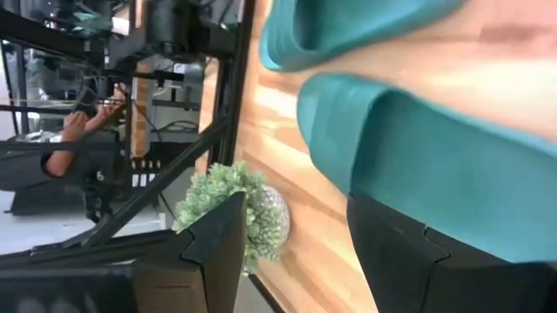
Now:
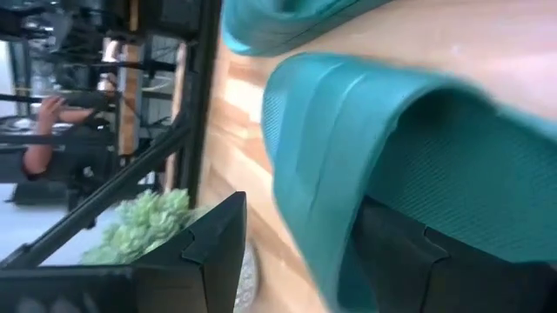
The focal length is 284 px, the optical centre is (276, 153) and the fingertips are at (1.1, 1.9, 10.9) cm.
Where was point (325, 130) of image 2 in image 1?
[341, 116]
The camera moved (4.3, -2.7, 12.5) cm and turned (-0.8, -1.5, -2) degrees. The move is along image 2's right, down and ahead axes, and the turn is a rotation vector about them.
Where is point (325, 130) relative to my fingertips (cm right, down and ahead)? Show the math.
In image 1: (341, 116)
Lens distortion: small
With the camera's turn undone = (341, 116) rotated by (0.8, 1.5, 2) degrees = (350, 114)
Shift in x = 350 − 325 = 25 px
Pixels from centre = 350 − 276 = 74 px
Depth = (focal length × move right − pixels from centre × move ahead) ÷ shift = (284 × 4.3 − 74 × 12.5) ÷ 25 = (1221.2 − 925) ÷ 25 = 296.2 ÷ 25 = 11.8 cm
Right of the camera = (x − centre x) × depth ÷ focal length = (325 − 276) × 11.8 ÷ 284 = 2.0 cm
Down from the camera = (y − centre y) × depth ÷ focal length = (130 − 153) × 11.8 ÷ 284 = -1.0 cm
Offset = (right, down, depth) − fingertips = (2.0, -1.0, 11.8) − (1.1, 1.9, 10.9) = (0.9, -2.9, 0.9) cm
Between the fingers? no
